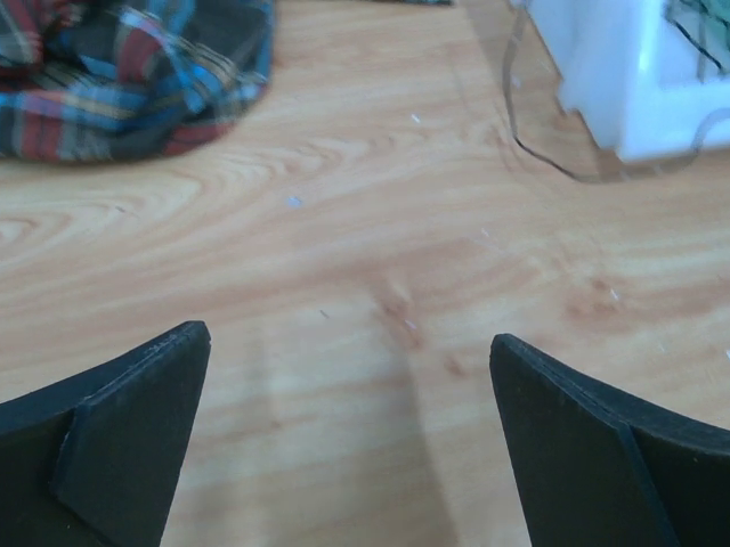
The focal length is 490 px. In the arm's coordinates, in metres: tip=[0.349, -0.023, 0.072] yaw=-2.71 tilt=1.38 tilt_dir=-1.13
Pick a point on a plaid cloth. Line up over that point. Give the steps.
Plaid cloth: pixel (49, 80)
Spot straight below the gripper: (357, 394)
Offset right in the image ≈ -0.163 m
Offset up in the image ≈ 0.158 m
Image right, in the arm's axes = (cos(yaw), sin(yaw)) = (cos(-2.71), sin(-2.71)) = (-0.908, -0.418)
Image up, in the arm's axes = (-sin(yaw), cos(yaw)) = (0.418, -0.908)
Move = offset right × image right + offset up × image up = -0.163 × (-0.908, -0.418) + 0.158 × (0.418, -0.908) = (0.214, -0.075) m
Goal = tip + move = (0.349, -0.023) + (0.214, -0.075) = (0.563, -0.098) m
Distance to move = √(0.214² + (-0.075)²) = 0.227 m
Lined up to begin with (within 0.02 m)? 0.227 ≥ 0.02, so no
